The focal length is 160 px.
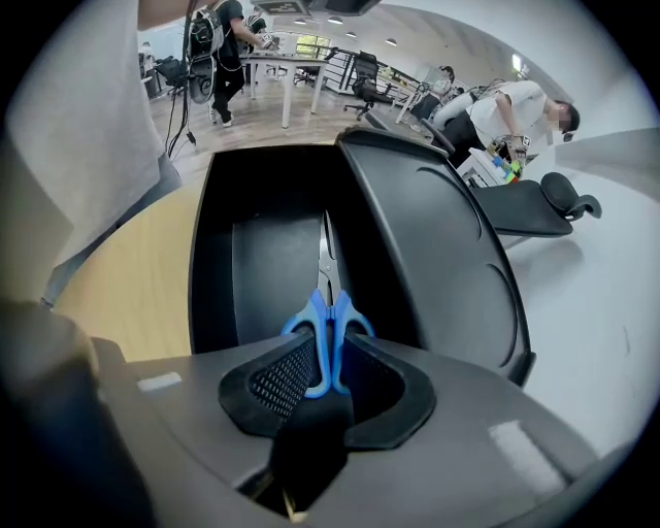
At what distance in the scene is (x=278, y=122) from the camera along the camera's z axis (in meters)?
1.563

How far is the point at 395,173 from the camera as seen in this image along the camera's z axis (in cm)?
11.0

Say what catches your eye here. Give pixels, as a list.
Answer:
- scissors (332, 320)
- container (216, 258)

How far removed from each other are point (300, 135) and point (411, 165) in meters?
1.999

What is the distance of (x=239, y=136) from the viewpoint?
1326mm

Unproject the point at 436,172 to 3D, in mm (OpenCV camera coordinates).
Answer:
(106, -88, 127)

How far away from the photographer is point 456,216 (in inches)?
4.36

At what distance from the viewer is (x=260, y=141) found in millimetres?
1347

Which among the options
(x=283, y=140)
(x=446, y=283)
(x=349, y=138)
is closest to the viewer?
(x=446, y=283)

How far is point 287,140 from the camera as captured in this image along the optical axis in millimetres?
1431

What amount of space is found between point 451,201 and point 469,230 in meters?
0.031

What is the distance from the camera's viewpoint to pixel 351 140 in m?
0.110

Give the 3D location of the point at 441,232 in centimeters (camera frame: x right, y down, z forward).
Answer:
(8.1, -2.0, 9.9)

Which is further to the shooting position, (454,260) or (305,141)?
(305,141)

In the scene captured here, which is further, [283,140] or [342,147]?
[283,140]

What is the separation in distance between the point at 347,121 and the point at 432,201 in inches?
109.50

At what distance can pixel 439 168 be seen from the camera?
132 millimetres

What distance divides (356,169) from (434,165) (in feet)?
0.328
